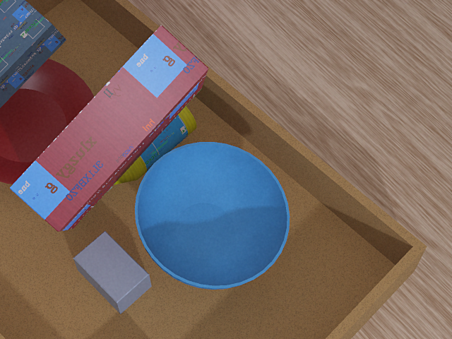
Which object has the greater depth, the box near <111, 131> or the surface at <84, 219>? surface at <84, 219>
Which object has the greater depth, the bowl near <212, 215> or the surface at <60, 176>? bowl near <212, 215>
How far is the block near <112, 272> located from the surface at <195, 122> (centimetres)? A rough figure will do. 22
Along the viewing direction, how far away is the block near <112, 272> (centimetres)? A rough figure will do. 102
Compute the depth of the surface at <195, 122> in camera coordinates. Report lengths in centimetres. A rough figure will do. 112
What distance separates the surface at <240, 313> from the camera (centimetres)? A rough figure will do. 104
